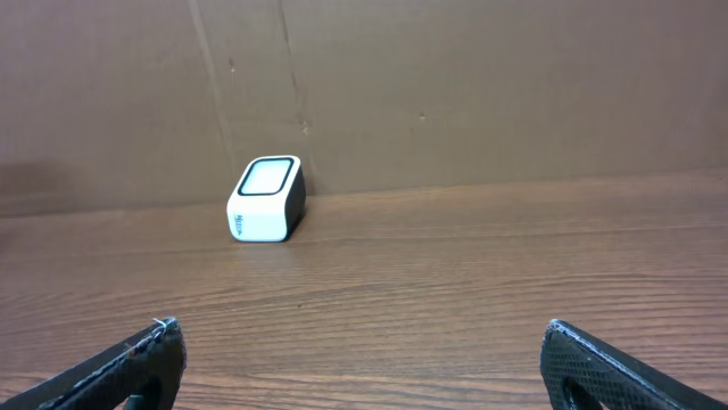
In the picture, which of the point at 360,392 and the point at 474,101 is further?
the point at 474,101

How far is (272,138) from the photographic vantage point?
63.7 centimetres

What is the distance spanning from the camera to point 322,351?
13.14 inches

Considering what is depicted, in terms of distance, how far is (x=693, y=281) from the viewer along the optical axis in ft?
1.15

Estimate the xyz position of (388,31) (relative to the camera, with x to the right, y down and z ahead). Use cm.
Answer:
(4.1, -25.3, 54.2)

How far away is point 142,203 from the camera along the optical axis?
2.386 ft

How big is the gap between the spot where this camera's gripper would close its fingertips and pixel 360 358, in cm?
24.8

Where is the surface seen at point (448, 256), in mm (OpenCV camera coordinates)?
(106, 64, 442)

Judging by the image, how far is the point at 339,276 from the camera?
43.4 cm

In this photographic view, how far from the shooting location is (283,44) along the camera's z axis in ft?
1.87

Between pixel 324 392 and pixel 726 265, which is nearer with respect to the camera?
pixel 324 392

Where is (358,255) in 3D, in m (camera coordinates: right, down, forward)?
(-0.002, 0.067, 0.469)

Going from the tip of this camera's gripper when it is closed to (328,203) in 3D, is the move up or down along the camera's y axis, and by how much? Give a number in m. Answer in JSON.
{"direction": "up", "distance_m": 0.034}

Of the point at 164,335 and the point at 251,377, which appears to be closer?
the point at 164,335

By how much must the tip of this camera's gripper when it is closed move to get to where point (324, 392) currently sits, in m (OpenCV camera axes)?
(-0.029, 0.117, 0.201)

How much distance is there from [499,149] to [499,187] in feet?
0.20

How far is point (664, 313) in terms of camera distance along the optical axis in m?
0.32

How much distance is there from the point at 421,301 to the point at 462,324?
49 mm

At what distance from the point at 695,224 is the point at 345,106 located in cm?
48.9

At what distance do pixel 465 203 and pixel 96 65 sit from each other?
657 mm

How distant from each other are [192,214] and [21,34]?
0.41 m

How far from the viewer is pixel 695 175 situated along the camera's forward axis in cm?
54.7

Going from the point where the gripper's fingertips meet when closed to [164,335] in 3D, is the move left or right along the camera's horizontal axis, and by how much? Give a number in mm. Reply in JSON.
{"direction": "left", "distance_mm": 46}

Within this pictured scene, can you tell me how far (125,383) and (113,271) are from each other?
1.748ft

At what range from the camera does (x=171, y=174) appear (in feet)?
2.27

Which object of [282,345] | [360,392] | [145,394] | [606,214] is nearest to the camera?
[145,394]

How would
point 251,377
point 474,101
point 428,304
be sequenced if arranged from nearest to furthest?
point 251,377
point 428,304
point 474,101
